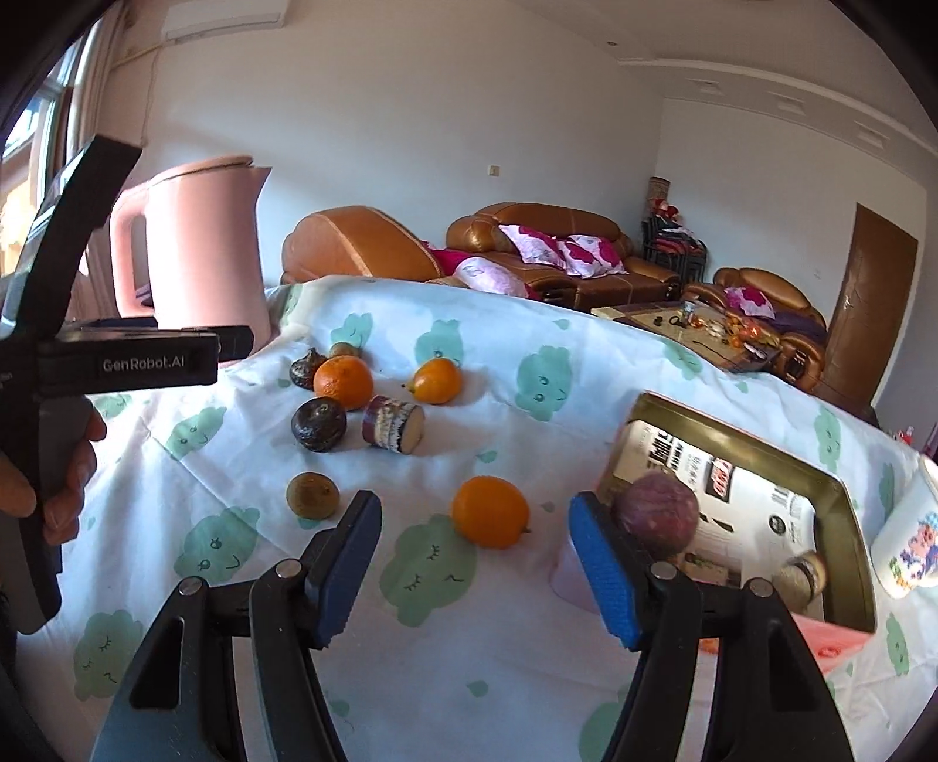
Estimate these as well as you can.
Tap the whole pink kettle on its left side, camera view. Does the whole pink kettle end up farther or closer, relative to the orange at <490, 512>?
closer
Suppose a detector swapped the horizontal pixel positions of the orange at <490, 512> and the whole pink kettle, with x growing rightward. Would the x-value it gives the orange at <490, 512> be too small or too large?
too small
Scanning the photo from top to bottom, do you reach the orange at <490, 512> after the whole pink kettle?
yes
